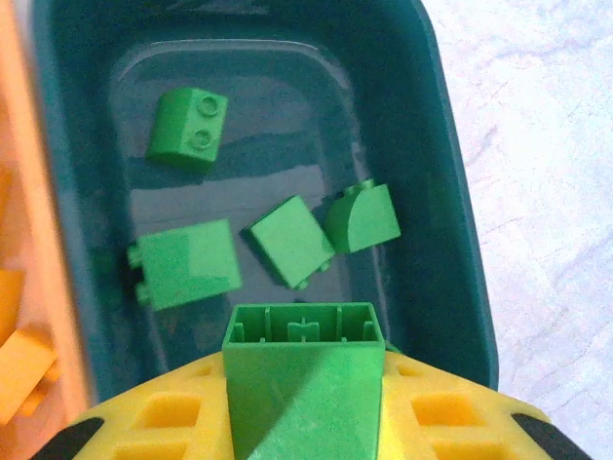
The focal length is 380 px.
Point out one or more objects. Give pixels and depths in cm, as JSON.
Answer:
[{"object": "green lego", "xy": [303, 385], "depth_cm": 7.2}]

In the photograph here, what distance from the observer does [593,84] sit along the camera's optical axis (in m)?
0.327

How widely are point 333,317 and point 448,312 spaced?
13.1 cm

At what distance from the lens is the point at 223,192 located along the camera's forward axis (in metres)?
0.202

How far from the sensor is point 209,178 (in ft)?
0.656

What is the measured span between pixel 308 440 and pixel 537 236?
27.9 cm

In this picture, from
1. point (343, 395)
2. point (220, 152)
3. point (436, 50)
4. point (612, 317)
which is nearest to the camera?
point (343, 395)

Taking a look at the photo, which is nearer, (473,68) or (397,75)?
(397,75)

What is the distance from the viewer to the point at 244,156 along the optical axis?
20.7cm

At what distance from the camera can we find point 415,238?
208 millimetres

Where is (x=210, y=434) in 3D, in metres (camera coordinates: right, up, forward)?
(-0.015, -0.031, 0.058)

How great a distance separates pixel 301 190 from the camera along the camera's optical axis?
0.715ft

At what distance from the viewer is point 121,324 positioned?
0.484 ft

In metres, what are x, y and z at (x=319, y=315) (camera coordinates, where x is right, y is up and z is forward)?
(0.003, -0.019, 0.085)

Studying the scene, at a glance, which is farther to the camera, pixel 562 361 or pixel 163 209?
pixel 562 361

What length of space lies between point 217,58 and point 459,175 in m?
0.139

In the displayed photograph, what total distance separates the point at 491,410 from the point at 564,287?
287 mm

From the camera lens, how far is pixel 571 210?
1.000 feet
